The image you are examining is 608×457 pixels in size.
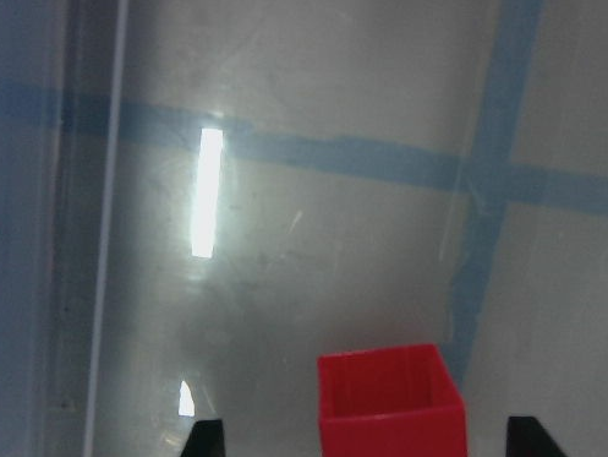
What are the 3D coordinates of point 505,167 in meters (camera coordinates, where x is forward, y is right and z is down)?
(0.142, 0.051, -0.015)

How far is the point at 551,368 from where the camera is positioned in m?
0.154

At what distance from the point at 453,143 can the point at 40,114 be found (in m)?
0.100

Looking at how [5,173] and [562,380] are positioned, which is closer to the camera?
[5,173]

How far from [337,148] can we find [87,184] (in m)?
0.064

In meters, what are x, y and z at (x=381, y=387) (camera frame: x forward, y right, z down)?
(0.135, 0.018, 0.038)

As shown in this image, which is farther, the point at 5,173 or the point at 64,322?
the point at 64,322

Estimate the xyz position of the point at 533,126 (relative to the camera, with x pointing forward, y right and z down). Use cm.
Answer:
(14.0, 5.7, -2.5)

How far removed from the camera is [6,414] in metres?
0.147

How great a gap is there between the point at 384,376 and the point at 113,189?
8.3 cm

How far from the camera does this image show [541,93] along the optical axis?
138 mm

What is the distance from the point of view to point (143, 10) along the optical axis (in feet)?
0.448

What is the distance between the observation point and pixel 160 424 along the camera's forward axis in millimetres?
160

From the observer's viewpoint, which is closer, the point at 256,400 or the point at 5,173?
the point at 5,173

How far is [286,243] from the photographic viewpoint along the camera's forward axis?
14.8 cm

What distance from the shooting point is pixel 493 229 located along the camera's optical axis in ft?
0.479

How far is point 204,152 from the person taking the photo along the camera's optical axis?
0.144 m

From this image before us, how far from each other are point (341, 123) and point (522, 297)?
0.067 m

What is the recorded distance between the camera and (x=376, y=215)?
0.146m

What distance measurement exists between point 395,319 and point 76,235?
0.285 ft

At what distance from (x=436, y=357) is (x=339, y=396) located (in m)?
0.026
